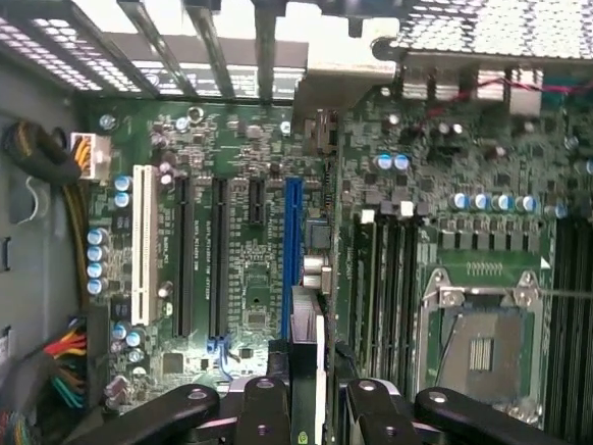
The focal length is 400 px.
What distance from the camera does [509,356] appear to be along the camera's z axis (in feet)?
0.79

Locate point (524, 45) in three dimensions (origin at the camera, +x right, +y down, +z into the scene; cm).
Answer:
(10.7, -8.3, 18.8)

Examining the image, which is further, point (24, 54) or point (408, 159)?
point (408, 159)

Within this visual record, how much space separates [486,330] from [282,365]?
165mm

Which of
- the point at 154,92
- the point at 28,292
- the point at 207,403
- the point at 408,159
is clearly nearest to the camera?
the point at 207,403

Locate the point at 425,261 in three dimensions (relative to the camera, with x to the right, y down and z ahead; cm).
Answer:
(7.6, 2.3, 23.7)

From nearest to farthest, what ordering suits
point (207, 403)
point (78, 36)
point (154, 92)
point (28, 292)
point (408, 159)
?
point (207, 403) < point (78, 36) < point (28, 292) < point (154, 92) < point (408, 159)

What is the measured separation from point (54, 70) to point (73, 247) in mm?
94

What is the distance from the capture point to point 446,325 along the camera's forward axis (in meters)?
0.24

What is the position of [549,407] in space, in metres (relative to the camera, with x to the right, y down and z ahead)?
(0.154, 0.113, 0.243)

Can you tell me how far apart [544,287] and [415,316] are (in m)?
0.08

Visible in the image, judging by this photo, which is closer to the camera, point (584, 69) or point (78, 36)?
point (78, 36)

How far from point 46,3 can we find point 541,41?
7.77 inches

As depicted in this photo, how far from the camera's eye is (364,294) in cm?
23.4

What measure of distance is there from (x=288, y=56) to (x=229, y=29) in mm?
31

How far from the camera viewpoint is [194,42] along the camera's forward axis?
0.15m

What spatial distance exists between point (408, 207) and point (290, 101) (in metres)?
0.09

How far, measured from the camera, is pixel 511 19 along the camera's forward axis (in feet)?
0.53

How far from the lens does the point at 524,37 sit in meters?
0.18

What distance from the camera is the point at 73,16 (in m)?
0.13

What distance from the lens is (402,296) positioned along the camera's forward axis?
235 millimetres

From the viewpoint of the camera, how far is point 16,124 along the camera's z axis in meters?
0.16

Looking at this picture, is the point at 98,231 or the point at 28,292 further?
the point at 98,231
